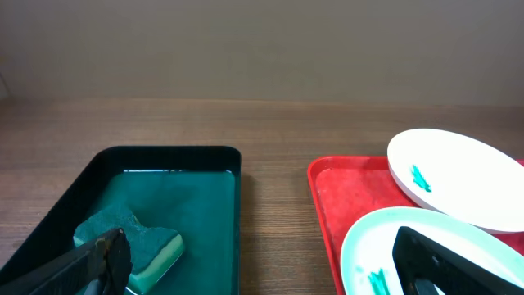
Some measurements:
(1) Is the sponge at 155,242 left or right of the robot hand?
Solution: left
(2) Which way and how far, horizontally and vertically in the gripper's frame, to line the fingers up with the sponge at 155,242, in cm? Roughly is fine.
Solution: left 10 and down 11
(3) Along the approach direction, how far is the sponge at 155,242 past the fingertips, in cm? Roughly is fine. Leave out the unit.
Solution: 11
